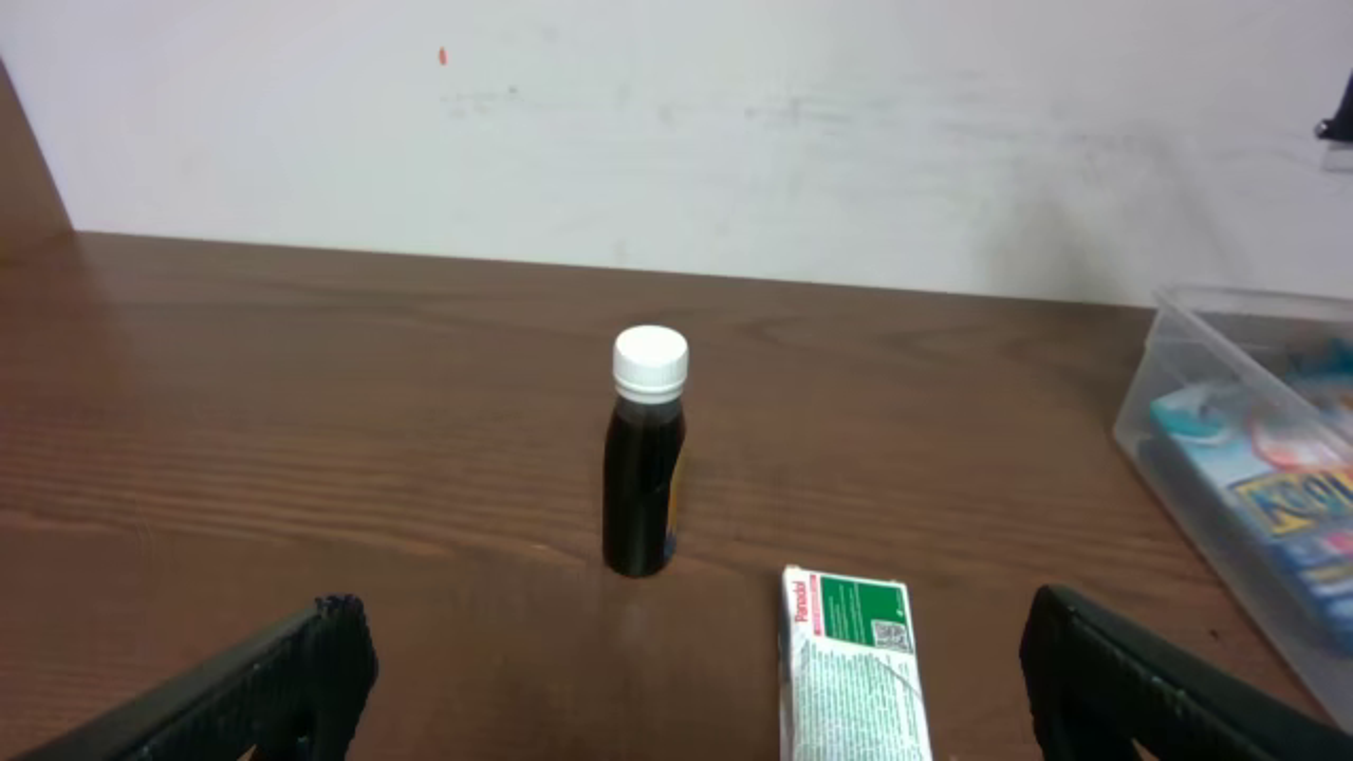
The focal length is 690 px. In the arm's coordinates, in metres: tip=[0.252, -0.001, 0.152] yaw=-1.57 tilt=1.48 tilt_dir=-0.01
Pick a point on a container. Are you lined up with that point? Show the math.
Container: at (1248, 487)
Spot straight below the gripper: below the picture
Error right in the picture ≈ 0.288 m
Error up in the picture ≈ 0.194 m
Picture right, in the arm's axes = (cos(yaw), sin(yaw)) = (cos(-1.57), sin(-1.57)) = (0.001, -1.000)
Picture up, in the arm's axes = (-sin(yaw), cos(yaw)) = (1.000, 0.001)
Move = error right × picture right + error up × picture up = 0.288 × (0.001, -1.000) + 0.194 × (1.000, 0.001) = (0.194, -0.288) m
Target = tip + move = (0.252, -0.001) + (0.194, -0.288) = (0.446, -0.289) m
Distance to move = √(0.194² + (-0.288)²) = 0.347 m
Lined up (within 0.02 m)? 0.347 ≥ 0.02, so no
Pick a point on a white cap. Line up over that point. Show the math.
White cap: at (652, 364)
Spot straight below the gripper: below the picture
Error right in the picture ≈ -0.007 m
Error up in the picture ≈ 0.168 m
Picture right, in the arm's axes = (cos(yaw), sin(yaw)) = (cos(-1.57), sin(-1.57)) = (0.001, -1.000)
Picture up, in the arm's axes = (-sin(yaw), cos(yaw)) = (1.000, 0.001)
Move = error right × picture right + error up × picture up = -0.007 × (0.001, -1.000) + 0.168 × (1.000, 0.001) = (0.168, 0.007) m
Target = tip + move = (0.252, -0.001) + (0.168, 0.007) = (0.420, 0.006) m
Distance to move = √(0.168² + 0.007²) = 0.168 m
Lined up to begin with (within 0.02 m)? 0.168 ≥ 0.02, so no
